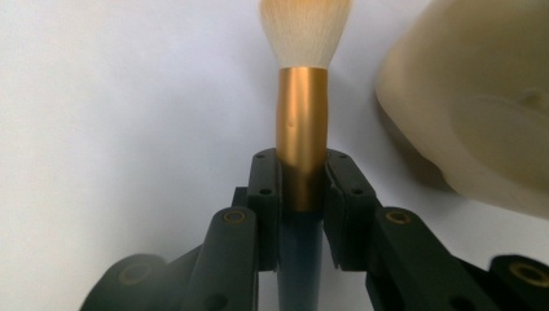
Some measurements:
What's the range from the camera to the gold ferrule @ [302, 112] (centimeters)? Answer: 8
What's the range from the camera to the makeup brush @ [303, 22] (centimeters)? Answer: 8
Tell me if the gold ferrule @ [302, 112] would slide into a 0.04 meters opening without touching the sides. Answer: yes
